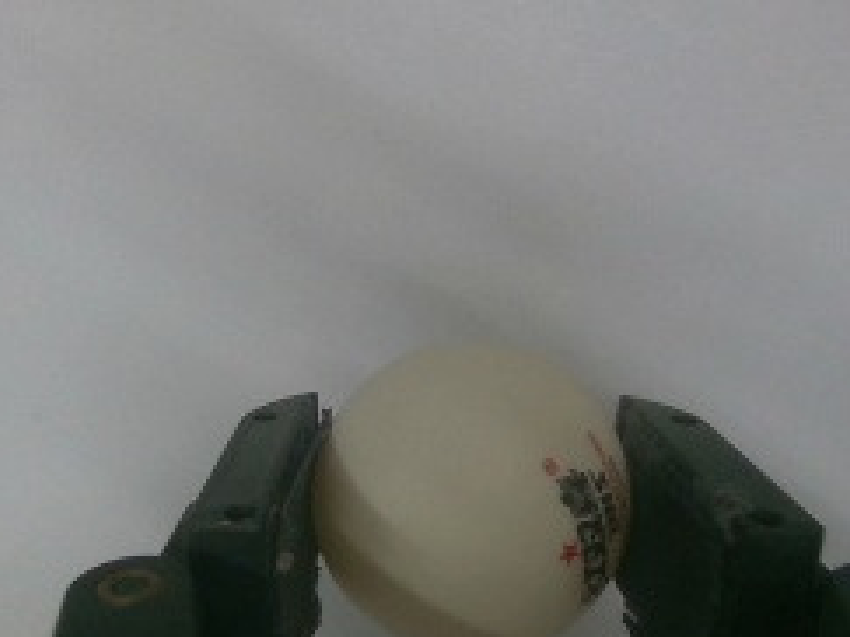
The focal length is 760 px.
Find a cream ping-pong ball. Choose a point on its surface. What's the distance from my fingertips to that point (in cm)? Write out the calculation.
Where the fingertips would meet: pixel (450, 463), depth ≈ 11.2 cm
Cream ping-pong ball: pixel (463, 516), depth ≈ 7.7 cm
Forward = object depth − fingertip depth = 7.7 − 11.2 = -3.5 cm
Right of the fingertips ≈ -0.1 cm
Down from the fingertips ≈ 0.3 cm
Straight-line distance = √(forward² + right² + down²) = √((-3.5)² + (-0.1)² + 0.3²) = 3.5 cm
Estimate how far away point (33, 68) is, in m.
0.161
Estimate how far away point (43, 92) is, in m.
0.160
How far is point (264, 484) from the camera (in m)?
0.079
